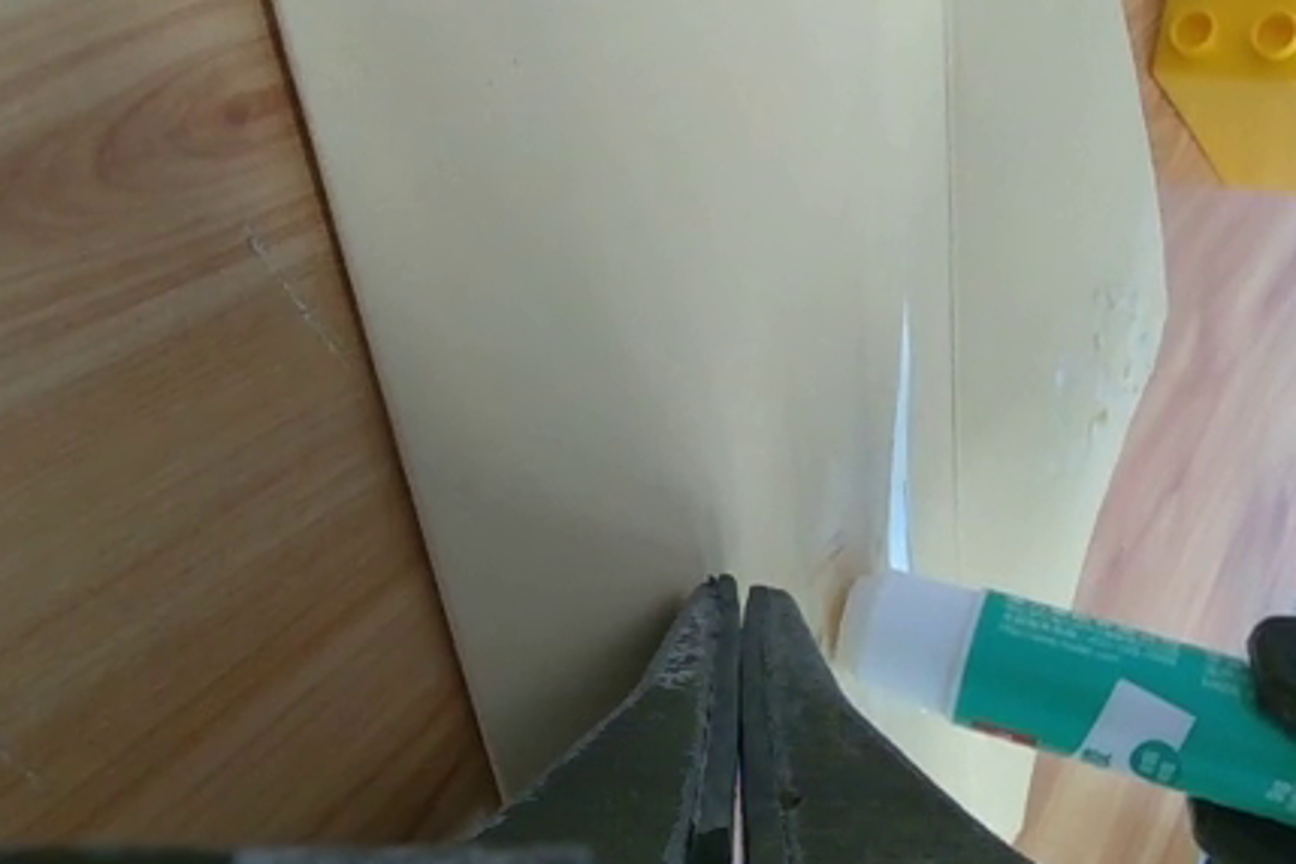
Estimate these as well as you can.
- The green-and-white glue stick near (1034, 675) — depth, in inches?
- About 6.7 inches from the camera.
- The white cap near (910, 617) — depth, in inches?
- About 7.0 inches from the camera.
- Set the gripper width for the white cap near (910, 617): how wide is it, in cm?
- The white cap near (910, 617): about 1.8 centimetres.
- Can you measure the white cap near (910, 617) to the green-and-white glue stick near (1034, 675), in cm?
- approx 1.8 centimetres
